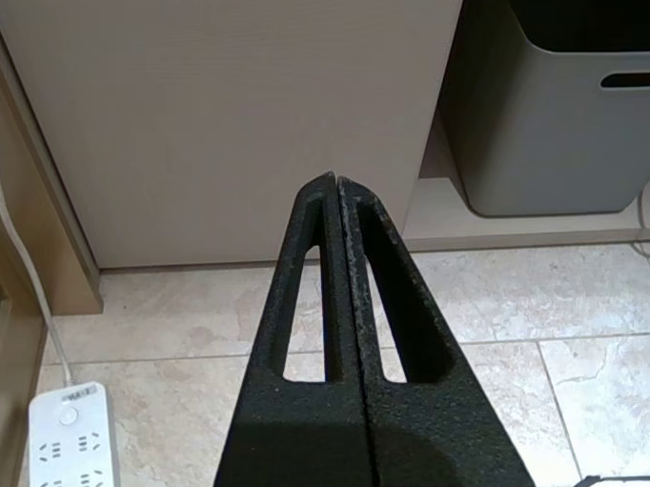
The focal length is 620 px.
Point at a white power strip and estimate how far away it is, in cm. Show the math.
Position in the image: (71, 463)
Opposite edges: (28, 463), (114, 462)
Span in the image = √((114 - 28)² + (463 - 462)²) = 86 px
Real span ≈ 9.5 cm
Distance from the camera = focal length · real span / span in the image = 620 · 9.5 / 86 = 68.5 cm
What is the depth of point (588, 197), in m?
0.835
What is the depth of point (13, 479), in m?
0.687
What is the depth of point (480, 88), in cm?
77.5
